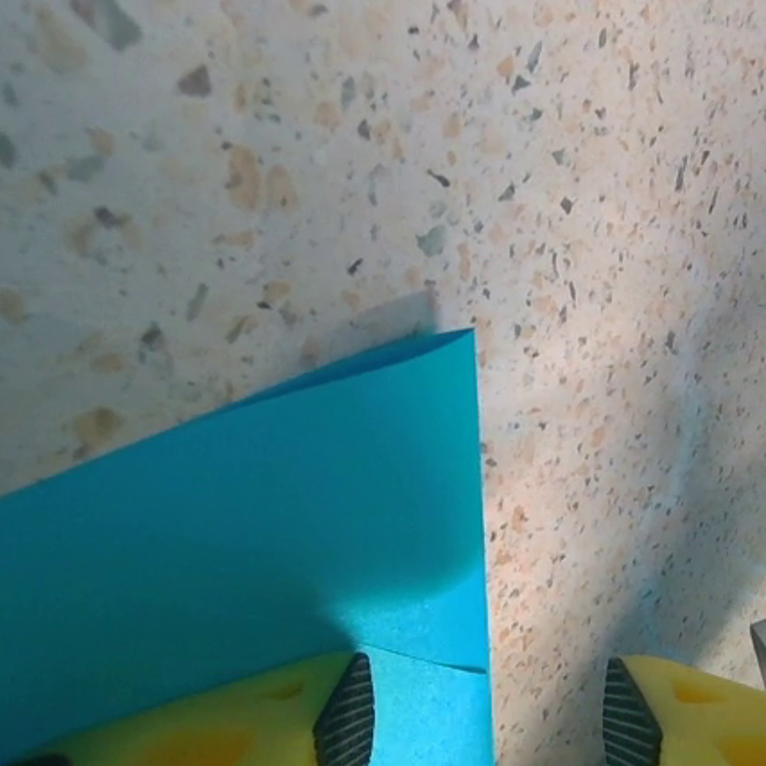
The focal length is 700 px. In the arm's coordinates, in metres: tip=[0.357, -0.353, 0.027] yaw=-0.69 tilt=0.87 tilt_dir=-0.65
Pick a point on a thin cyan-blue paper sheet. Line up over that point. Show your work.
Thin cyan-blue paper sheet: pixel (295, 524)
Going straight down, the gripper lands at: (410, 637)
Offset right in the picture: about -0.016 m
Offset up in the picture: about 0.027 m
Picture right, in the arm's axes = (cos(yaw), sin(yaw)) = (cos(-0.69), sin(-0.69)) = (0.771, -0.637)
Picture up, in the arm's axes = (-sin(yaw), cos(yaw)) = (0.637, 0.771)
Move = offset right * picture right + offset up * picture up = -0.016 * (0.771, -0.637) + 0.027 * (0.637, 0.771) = (0.005, 0.031) m
Goal = tip + move = (0.357, -0.353) + (0.005, 0.031) = (0.362, -0.322) m
Distance to move = sqrt(0.005^2 + 0.031^2) = 0.031 m
Lined up already (within 0.02 m)? 0.031 >= 0.02, so no
